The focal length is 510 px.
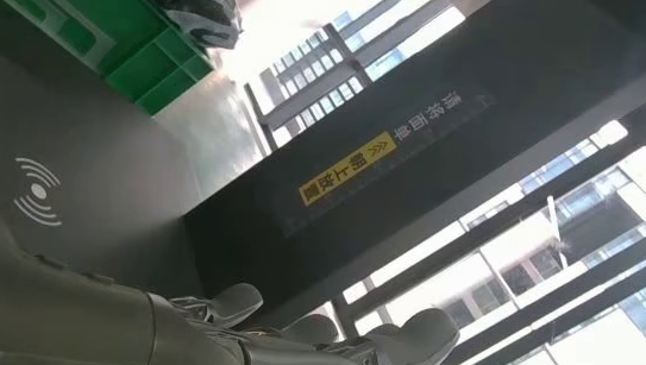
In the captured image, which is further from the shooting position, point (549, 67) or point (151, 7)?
point (151, 7)

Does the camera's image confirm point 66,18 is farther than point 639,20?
Yes

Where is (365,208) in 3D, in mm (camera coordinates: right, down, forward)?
(33, 21, 406)

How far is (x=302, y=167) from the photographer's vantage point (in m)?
0.450

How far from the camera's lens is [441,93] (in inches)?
16.61

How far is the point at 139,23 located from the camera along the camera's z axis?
1.835ft

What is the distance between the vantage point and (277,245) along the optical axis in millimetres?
422

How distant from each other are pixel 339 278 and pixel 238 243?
9.9 cm

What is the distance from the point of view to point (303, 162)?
0.452 meters

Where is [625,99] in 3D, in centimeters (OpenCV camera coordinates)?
(21.2, -5.8, 36.1)

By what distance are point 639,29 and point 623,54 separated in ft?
0.075

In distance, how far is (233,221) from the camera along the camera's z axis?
45.3cm

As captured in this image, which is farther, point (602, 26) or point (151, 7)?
point (151, 7)

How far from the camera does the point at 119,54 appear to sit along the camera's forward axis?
580 millimetres

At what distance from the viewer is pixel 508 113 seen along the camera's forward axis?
1.266ft

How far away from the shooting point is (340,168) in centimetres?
43.2

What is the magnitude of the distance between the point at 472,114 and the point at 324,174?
129mm

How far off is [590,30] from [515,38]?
0.176ft

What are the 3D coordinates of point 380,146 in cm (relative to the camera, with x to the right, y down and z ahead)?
(4.7, -2.9, 42.5)

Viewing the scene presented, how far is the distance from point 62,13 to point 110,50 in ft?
0.199

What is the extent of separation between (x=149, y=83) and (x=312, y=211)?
1.026 feet
